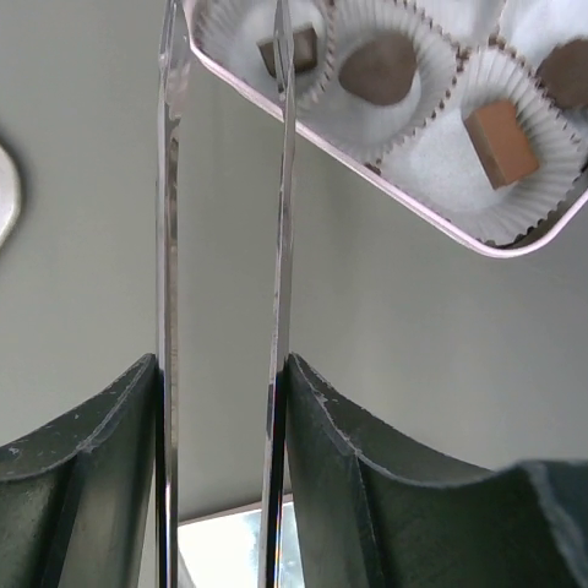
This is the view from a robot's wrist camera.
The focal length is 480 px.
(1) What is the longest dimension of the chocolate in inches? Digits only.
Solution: 1.4
